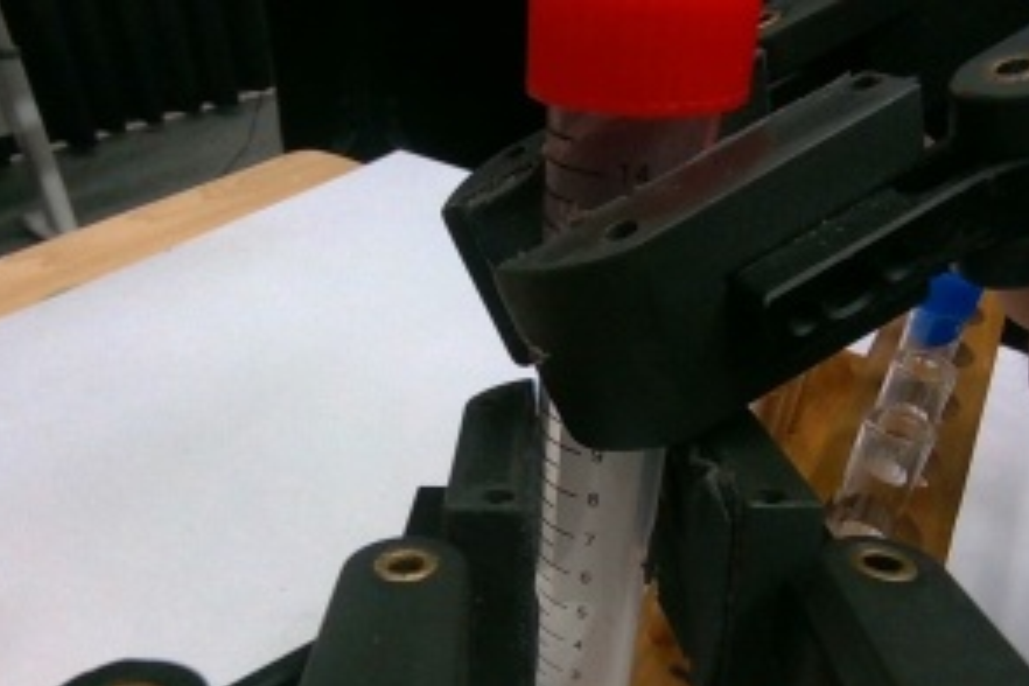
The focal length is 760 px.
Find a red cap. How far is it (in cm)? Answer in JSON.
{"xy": [628, 57], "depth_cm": 6.9}
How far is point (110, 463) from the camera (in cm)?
29.5
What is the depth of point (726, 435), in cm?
8.1
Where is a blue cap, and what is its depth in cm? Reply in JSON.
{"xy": [939, 323], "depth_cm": 19.7}
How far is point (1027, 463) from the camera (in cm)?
33.4
